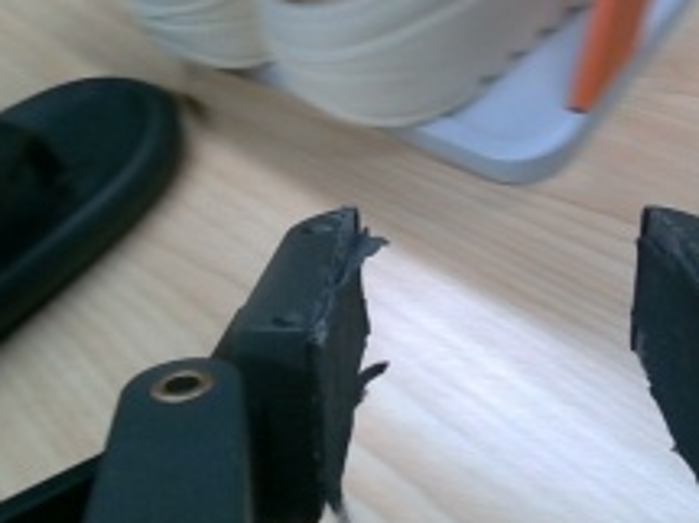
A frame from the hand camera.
Which is nearer to us in this shot, the spot at (167, 352) or the spot at (658, 229)?
spot at (658, 229)

Which is nearer to us in this shot, the spot at (482, 248) or the spot at (658, 303)?
spot at (658, 303)

Which is nearer to us in this shot, the spot at (476, 469) or the spot at (128, 177)?
spot at (476, 469)

Estimate how far from the lens the spot at (583, 326) is. [cm] Leave out the unit.
20.5

If you measured straight from the spot at (658, 303) to the spot at (658, 229) with a ruler, what would you get? [cm] Leave out the unit.
1.0

Roughly how far is the spot at (167, 352) from the spot at (476, 469) in the actual scene? [cm] Leave out the unit.
11.7

